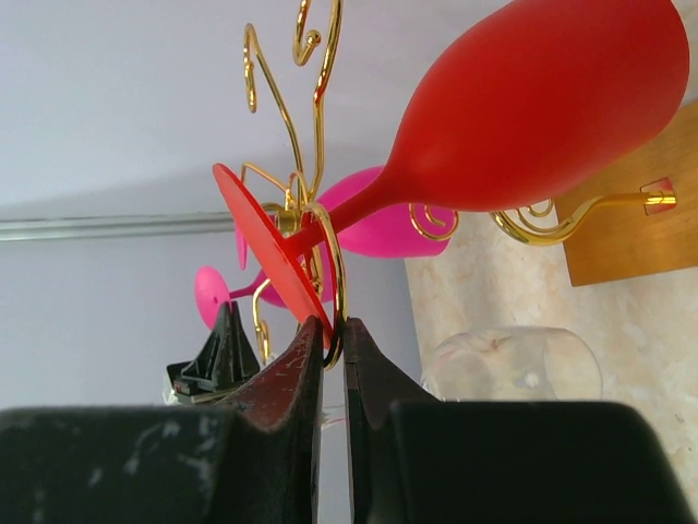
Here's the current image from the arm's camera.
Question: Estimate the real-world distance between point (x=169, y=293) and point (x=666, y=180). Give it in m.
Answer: I'd say 0.726 m.

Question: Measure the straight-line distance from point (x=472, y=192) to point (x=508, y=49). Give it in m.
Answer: I get 0.056 m.

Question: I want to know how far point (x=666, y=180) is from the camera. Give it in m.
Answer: It's roughly 0.338 m from the lens.

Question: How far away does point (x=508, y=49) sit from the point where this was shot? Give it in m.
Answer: The camera is 0.165 m from point (x=508, y=49).

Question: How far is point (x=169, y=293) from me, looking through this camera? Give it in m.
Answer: Somewhere near 0.764 m.

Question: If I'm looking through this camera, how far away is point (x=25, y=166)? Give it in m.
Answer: 0.549 m from the camera.

